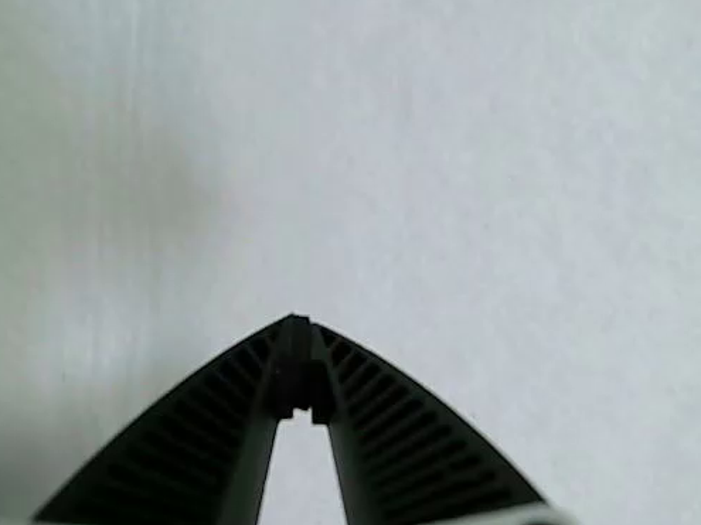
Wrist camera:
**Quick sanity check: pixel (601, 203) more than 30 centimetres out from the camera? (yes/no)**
no

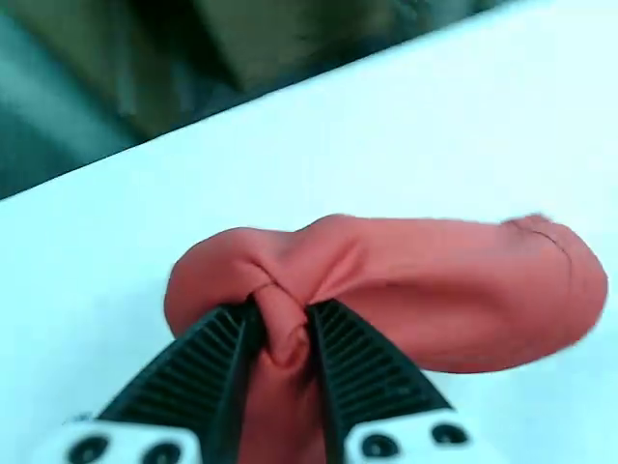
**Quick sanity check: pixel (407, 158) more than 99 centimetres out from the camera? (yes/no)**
no

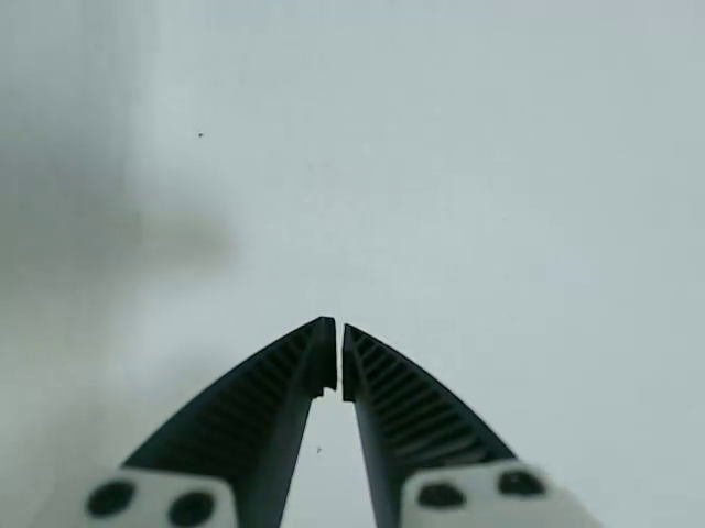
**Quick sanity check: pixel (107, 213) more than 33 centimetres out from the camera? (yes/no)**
no

